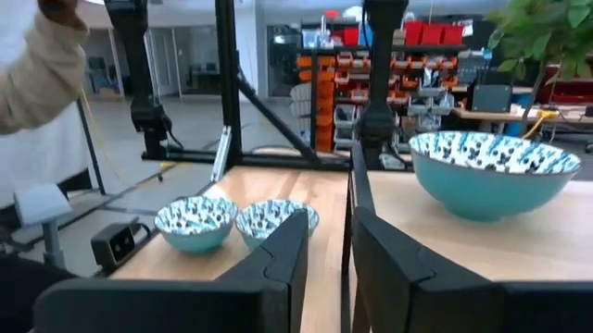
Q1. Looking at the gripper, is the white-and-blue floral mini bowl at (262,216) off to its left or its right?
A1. left

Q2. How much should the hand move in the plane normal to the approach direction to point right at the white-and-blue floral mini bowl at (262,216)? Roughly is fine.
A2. 68 mm to the left; 184 mm down

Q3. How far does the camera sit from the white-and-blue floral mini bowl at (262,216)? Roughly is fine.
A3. 481 mm

